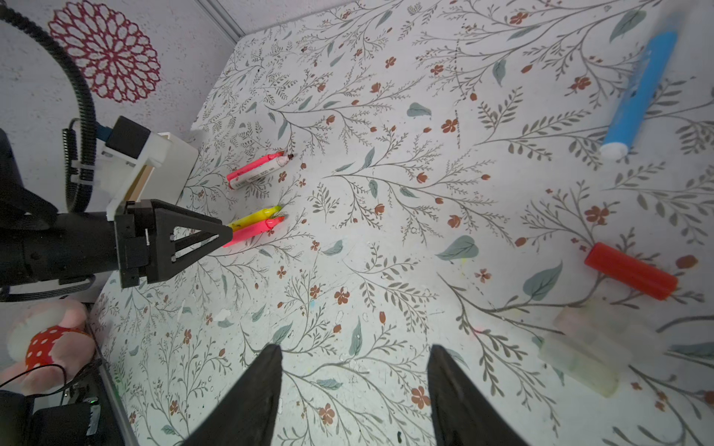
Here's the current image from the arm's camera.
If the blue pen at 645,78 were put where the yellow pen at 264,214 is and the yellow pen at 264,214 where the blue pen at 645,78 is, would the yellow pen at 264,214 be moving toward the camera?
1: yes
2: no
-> 1: yes
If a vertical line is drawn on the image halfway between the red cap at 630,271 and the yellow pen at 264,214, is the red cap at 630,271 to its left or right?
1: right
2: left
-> 1: right
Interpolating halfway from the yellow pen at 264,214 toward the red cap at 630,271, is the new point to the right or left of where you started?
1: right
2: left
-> 1: right
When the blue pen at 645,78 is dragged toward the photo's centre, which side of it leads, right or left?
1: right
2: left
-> 2: left
